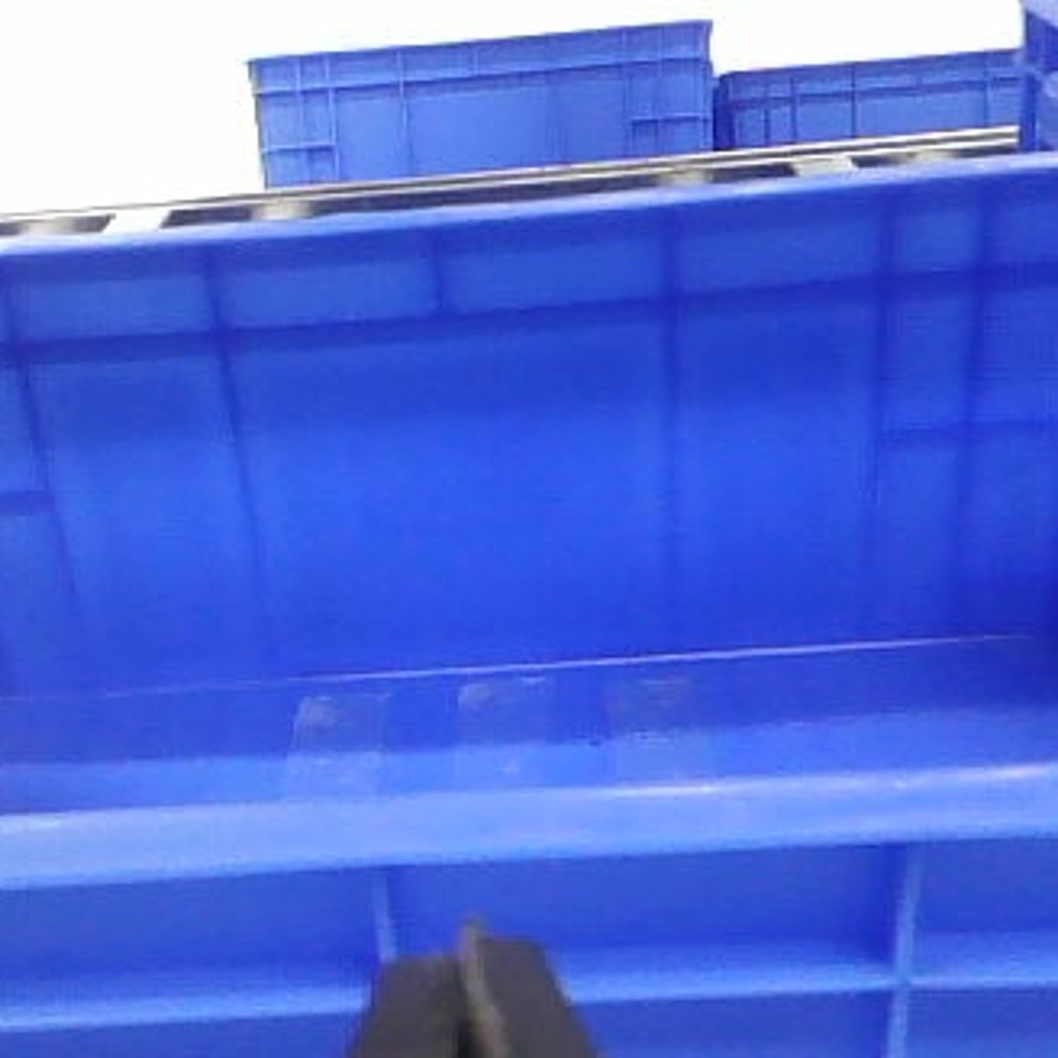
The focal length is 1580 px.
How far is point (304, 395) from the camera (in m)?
0.49
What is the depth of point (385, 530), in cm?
51.2
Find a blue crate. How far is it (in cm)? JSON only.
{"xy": [372, 114], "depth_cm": 139.3}
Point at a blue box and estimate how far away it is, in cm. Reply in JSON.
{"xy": [811, 104], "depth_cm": 162.9}
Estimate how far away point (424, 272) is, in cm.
47.1
